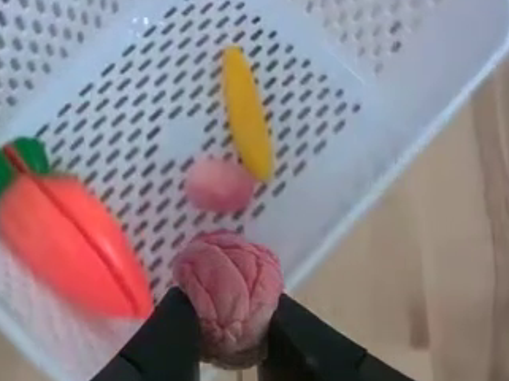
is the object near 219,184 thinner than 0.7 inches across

No

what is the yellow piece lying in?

in the white basket

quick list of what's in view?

white perforated basket, toy food pieces, black gripper, wooden surface

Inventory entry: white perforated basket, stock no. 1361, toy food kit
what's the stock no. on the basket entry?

The stock no. is 1361.

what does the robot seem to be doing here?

It seems to be moving a pink toy item into or out of the basket.

